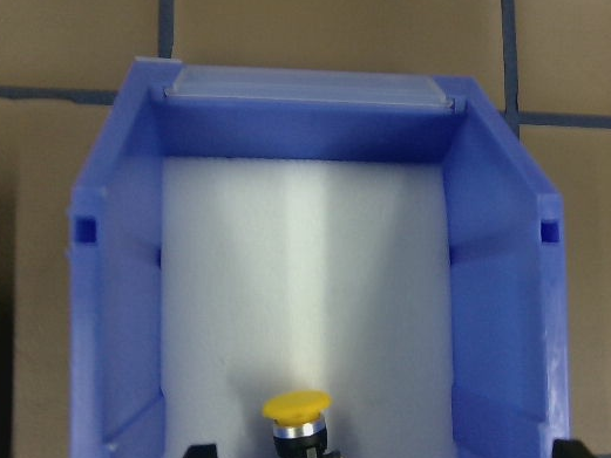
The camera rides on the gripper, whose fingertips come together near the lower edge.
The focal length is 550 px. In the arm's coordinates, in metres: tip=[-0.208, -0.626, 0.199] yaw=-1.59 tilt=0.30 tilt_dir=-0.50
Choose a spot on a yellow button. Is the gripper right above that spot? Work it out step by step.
Yellow button: at (293, 409)
Where the gripper would land: (329, 405)
Error right in the picture ~ -0.020 m
Error up in the picture ~ 0.000 m
Picture right, in the arm's axes = (cos(yaw), sin(yaw)) = (cos(-1.59), sin(-1.59)) = (-0.019, -1.000)
Picture up, in the arm's axes = (-sin(yaw), cos(yaw)) = (1.000, -0.019)
Move = error right * picture right + error up * picture up = -0.020 * (-0.019, -1.000) + 0.000 * (1.000, -0.019) = (0.000, 0.020) m
Goal = tip + move = (-0.208, -0.626) + (0.000, 0.020) = (-0.208, -0.606) m
Length of the move = sqrt(0.000**2 + 0.020**2) = 0.02000 m
Lined up (within 0.02 m)? 0.02000 >= 0.02, so no
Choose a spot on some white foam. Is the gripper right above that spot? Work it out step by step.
White foam: at (306, 268)
Where the gripper would land: (329, 405)
Error right in the picture ~ -0.010 m
Error up in the picture ~ 0.078 m
Picture right, in the arm's axes = (cos(yaw), sin(yaw)) = (cos(-1.59), sin(-1.59)) = (-0.019, -1.000)
Picture up, in the arm's axes = (-sin(yaw), cos(yaw)) = (1.000, -0.019)
Move = error right * picture right + error up * picture up = -0.010 * (-0.019, -1.000) + 0.078 * (1.000, -0.019) = (0.078, 0.009) m
Goal = tip + move = (-0.208, -0.626) + (0.078, 0.009) = (-0.130, -0.617) m
Length of the move = sqrt(0.078**2 + 0.009**2) = 0.079 m
Lined up (within 0.02 m)? 0.079 >= 0.02, so no
